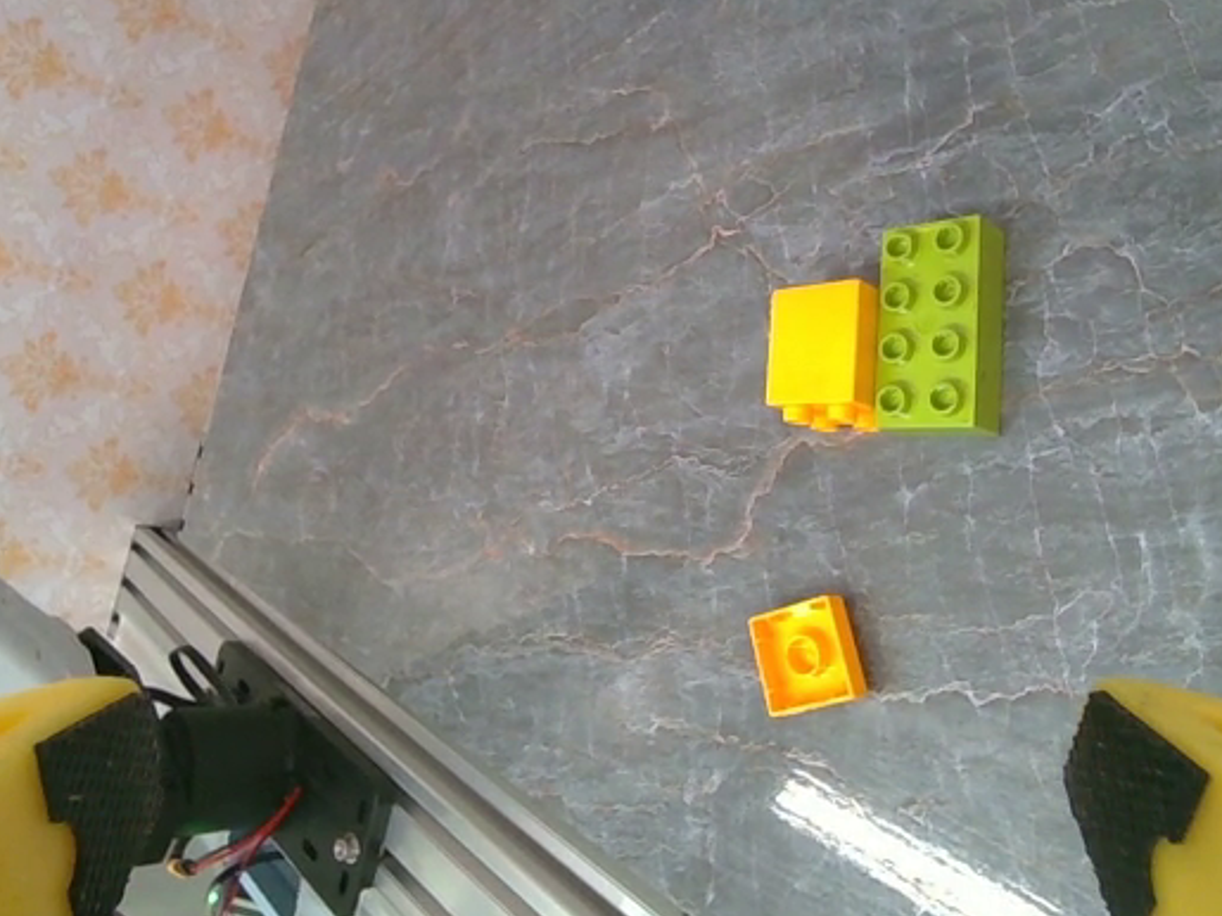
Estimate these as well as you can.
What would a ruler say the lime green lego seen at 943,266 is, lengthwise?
6.3 centimeters
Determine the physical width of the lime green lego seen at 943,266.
3.5 centimeters
